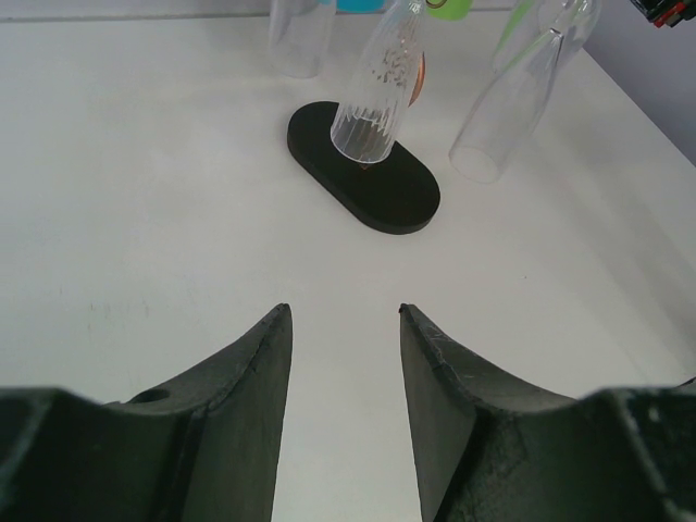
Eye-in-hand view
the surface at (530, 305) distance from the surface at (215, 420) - 47.5 centimeters
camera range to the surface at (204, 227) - 44.3 centimeters
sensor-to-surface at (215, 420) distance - 6.5 centimeters
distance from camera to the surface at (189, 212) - 44.8 centimeters
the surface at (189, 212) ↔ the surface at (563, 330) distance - 43.2 centimeters
